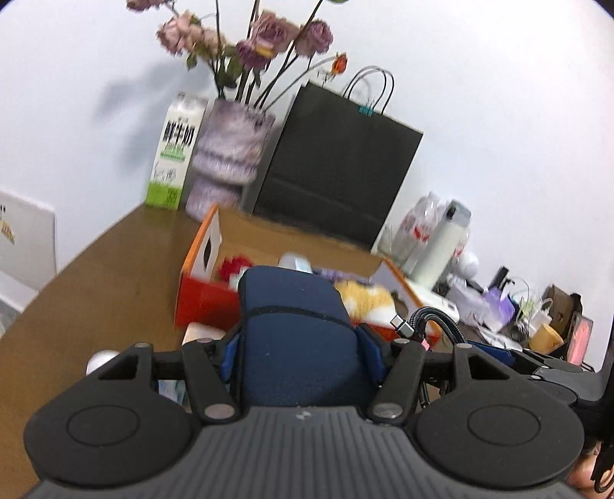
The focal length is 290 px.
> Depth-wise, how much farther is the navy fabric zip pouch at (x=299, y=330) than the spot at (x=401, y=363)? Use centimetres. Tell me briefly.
Around 4.1 centimetres deeper.
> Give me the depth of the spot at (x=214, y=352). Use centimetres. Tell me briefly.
About 9.9 centimetres from the camera.
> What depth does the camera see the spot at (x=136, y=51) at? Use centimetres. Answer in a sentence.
I'd say 45.2 centimetres.
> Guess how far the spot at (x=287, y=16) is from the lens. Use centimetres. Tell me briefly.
Roughly 46.1 centimetres from the viewpoint.
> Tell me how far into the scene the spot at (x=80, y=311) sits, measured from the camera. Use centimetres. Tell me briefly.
Somewhere near 23.1 centimetres.
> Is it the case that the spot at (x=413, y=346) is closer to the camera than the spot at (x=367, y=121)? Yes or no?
yes
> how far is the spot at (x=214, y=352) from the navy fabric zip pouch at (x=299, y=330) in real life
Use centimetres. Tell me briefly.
4.1 centimetres
